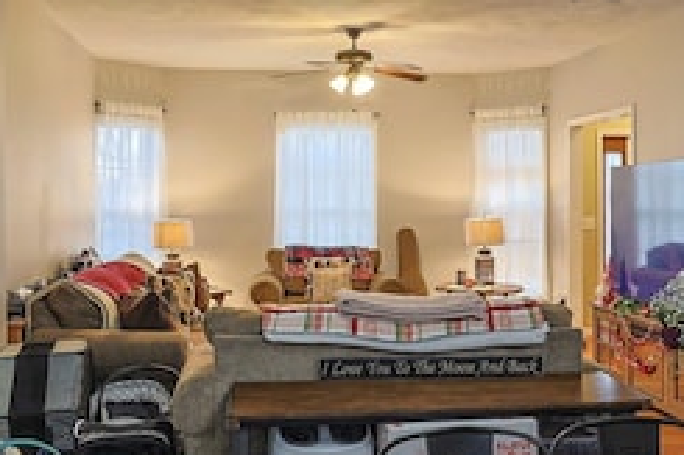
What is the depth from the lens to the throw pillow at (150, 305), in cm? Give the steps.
Edge pixels: (120, 318), (180, 318)
Actual span across the view ≈ 34.2 cm
Apparent span = 180 − 120 = 60 px
Focal length ≈ 830 px
Depth = focal length × actual span / apparent span = 830 × 34.2 / 60 = 473.1 cm
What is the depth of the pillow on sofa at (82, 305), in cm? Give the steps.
Edge pixels: (36, 307), (118, 307)
Actual span across the view ≈ 43.4 cm
Apparent span = 118 − 36 = 82 px
Depth = focal length × actual span / apparent span = 830 × 43.4 / 82 = 439.3 cm
